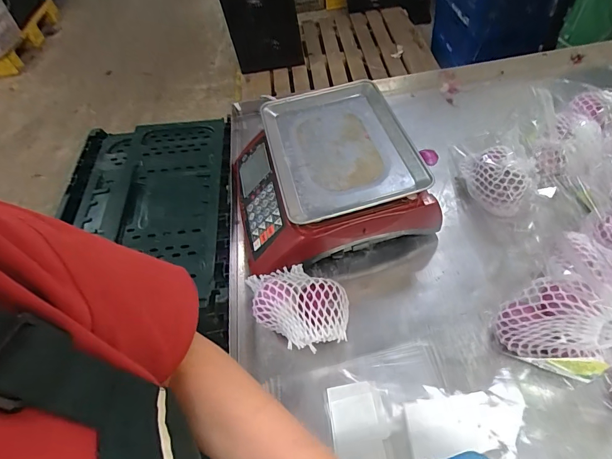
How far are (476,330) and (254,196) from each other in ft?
1.521

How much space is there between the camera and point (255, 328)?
63.4cm

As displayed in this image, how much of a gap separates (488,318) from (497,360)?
6.5cm

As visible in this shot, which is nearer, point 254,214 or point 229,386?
point 229,386

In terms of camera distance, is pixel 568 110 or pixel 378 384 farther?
pixel 568 110

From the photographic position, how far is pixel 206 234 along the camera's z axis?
0.862 meters

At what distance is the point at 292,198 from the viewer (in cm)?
62.4

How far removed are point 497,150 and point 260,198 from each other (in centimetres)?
45.1

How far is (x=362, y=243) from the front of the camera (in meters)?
0.638

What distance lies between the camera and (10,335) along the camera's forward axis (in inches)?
7.60

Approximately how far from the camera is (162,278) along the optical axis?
0.364 meters

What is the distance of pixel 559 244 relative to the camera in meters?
0.573

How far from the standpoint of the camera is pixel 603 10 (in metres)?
1.143

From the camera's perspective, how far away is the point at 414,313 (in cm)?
60.3

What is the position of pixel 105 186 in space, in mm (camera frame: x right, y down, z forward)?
(-520, -113, 1049)

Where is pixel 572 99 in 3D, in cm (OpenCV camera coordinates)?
(55.4, -27.0, 73.4)

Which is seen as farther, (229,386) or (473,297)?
(473,297)

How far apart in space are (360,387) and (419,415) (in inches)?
3.49

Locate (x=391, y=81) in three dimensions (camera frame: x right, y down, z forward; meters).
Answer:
(0.231, -0.400, 1.001)

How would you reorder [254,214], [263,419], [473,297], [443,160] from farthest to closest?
[443,160]
[254,214]
[473,297]
[263,419]

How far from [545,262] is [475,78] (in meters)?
0.622

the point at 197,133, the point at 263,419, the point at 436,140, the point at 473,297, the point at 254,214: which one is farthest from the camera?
the point at 197,133

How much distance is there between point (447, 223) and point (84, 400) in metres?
0.636
